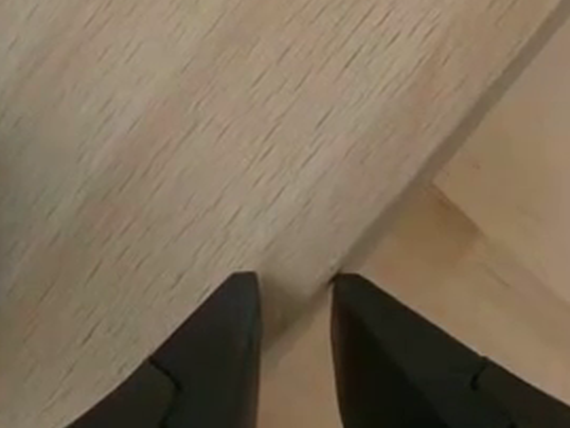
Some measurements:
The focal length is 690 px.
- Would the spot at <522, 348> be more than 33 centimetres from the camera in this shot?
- No
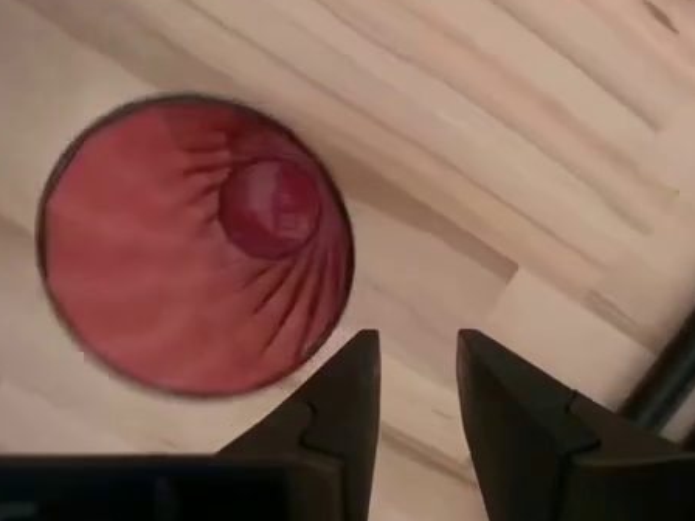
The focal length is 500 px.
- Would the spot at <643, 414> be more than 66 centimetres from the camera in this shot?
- No
